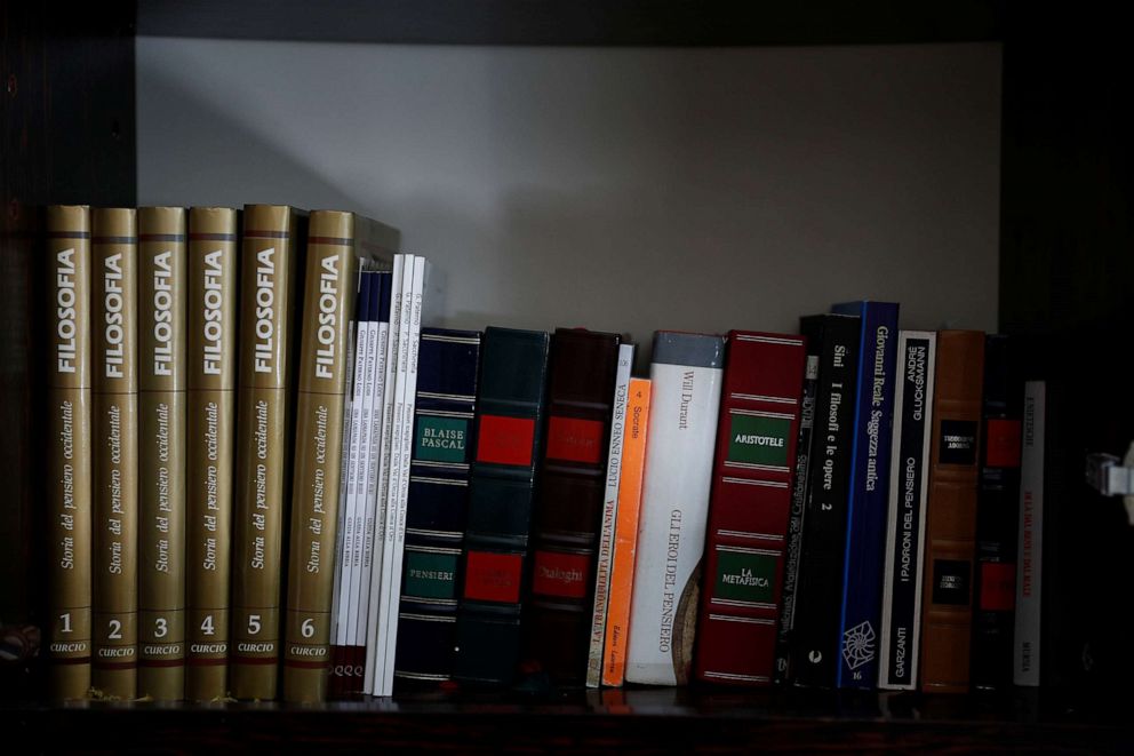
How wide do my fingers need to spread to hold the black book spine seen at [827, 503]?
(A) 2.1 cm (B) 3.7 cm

A

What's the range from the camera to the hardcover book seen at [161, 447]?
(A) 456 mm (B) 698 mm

B

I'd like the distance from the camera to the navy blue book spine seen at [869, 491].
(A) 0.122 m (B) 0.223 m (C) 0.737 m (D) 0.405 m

C

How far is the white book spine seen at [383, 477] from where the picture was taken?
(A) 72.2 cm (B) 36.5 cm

A

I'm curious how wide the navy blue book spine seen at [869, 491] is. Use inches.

0.8 in

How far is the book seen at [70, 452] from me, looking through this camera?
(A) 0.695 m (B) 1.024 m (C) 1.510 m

A

